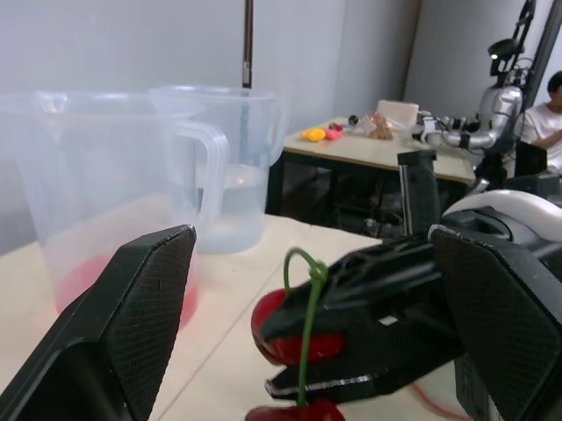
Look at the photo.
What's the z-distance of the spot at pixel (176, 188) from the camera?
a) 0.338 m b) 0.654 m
a
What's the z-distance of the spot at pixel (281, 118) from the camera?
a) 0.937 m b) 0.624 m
b
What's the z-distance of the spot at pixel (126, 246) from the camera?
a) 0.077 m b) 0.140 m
a
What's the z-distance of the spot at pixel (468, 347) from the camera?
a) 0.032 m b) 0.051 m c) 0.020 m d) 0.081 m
d
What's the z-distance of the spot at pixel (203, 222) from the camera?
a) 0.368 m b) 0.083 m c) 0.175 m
a
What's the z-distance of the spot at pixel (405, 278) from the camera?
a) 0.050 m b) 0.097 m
b
